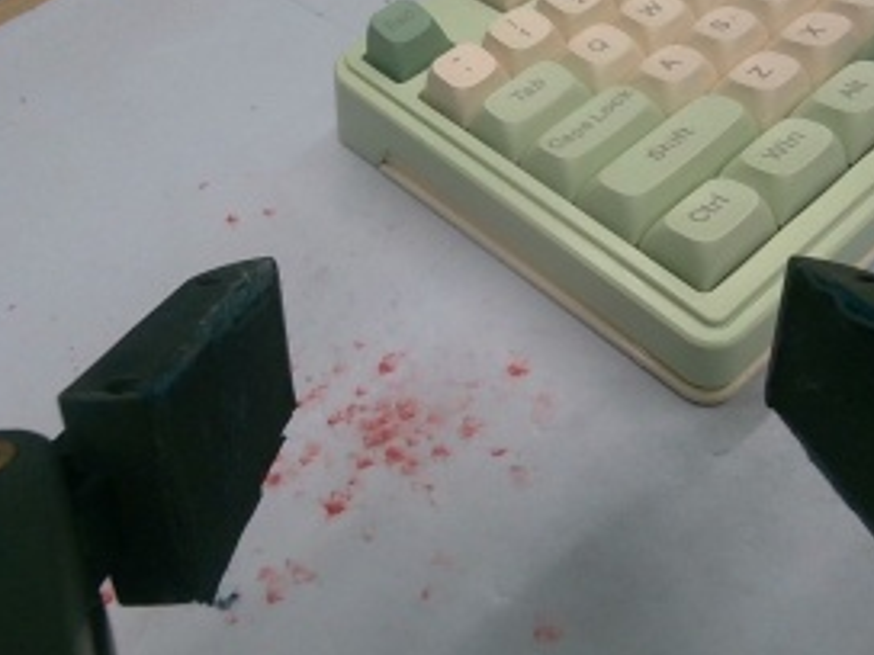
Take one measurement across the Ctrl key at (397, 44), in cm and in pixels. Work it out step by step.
True span ≈ 2.0 cm
Edge pixels: (374, 65), (430, 16)
Span in pixels = √((430 - 374)² + (65 - 16)²) = 74 px
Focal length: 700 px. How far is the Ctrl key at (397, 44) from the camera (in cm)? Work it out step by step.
Depth = focal length · true span / span in pixels = 700 · 2.0 / 74 = 18.9 cm
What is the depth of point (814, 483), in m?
0.132
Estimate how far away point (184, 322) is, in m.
0.085
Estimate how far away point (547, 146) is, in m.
0.156
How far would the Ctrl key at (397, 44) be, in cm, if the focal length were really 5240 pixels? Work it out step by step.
Depth = focal length · true span / span in pixels = 5240 · 2.0 / 74 = 141.6 cm
